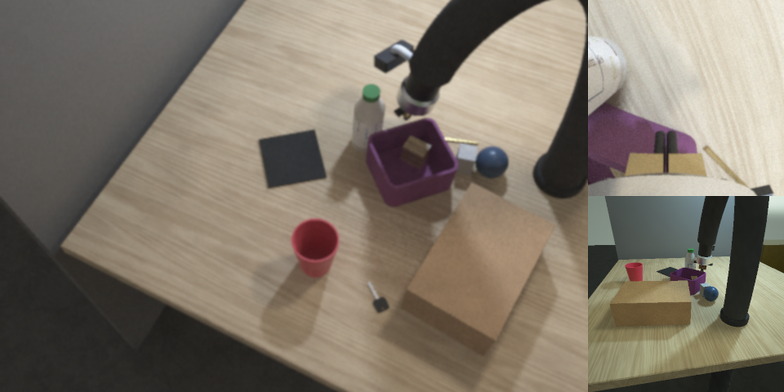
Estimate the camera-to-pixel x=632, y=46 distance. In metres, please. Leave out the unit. 0.135
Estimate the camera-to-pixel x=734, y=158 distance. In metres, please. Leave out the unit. 0.173
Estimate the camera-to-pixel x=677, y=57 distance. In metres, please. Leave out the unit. 0.139
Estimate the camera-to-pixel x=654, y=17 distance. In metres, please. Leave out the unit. 0.128
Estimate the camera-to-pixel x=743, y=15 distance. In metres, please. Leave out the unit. 0.129
